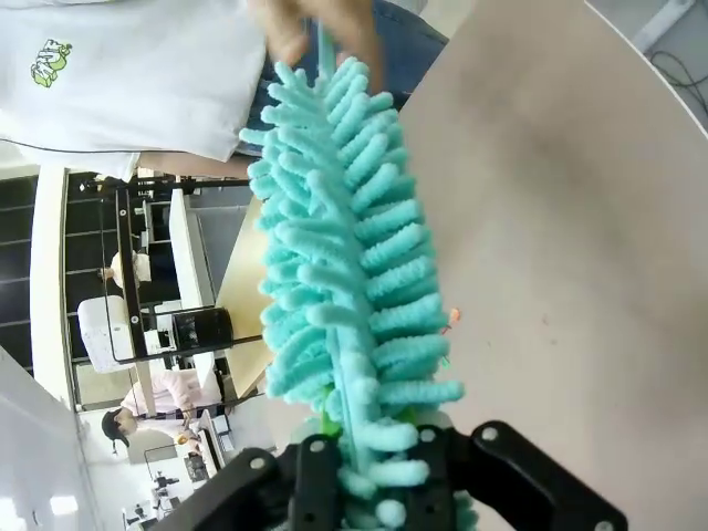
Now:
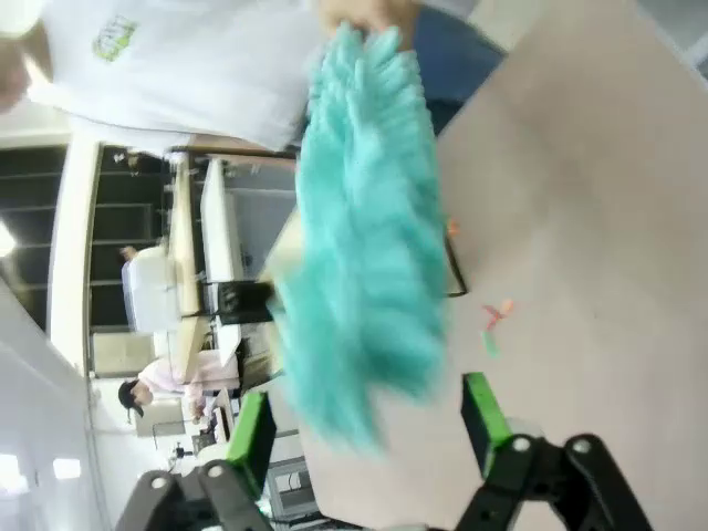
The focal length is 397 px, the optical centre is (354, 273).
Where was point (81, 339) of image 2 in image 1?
[64, 371]
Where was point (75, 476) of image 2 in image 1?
[72, 511]
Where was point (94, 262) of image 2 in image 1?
[69, 293]
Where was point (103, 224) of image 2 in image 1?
[75, 253]
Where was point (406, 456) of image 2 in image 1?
hidden
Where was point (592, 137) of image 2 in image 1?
[526, 134]
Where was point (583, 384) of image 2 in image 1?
[539, 393]
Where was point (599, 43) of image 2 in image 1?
[528, 32]
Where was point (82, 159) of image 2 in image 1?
[51, 190]
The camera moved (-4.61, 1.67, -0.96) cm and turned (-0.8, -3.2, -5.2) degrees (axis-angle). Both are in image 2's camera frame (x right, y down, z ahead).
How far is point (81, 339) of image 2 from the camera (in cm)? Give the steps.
Match in image 1: (64, 371)
Lens distortion: too large to triangulate
Estimated depth ≈ 478.8 cm
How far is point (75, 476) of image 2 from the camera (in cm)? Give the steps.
Match in image 1: (72, 511)
Lens distortion: too large to triangulate
Estimated depth ≈ 339.3 cm
